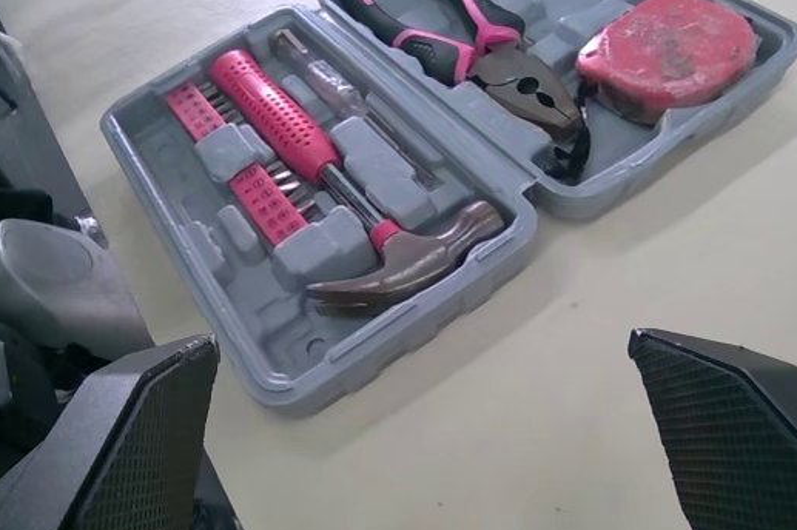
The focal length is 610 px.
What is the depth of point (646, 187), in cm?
23.3
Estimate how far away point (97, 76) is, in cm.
36.1
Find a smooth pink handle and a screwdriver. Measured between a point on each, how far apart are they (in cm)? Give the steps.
Smooth pink handle: pixel (281, 122), depth ≈ 27.3 cm
Screwdriver: pixel (336, 91), depth ≈ 28.2 cm
Offset across the image ≈ 3.0 cm
Depth offset = 28.2 − 27.3 = 0.9 cm
Distance = √(offset across the image² + depth offset²) = √(3.0² + 0.9²) = 3.1 cm
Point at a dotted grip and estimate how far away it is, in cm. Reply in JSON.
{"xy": [264, 201], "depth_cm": 25.2}
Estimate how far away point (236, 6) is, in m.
0.36
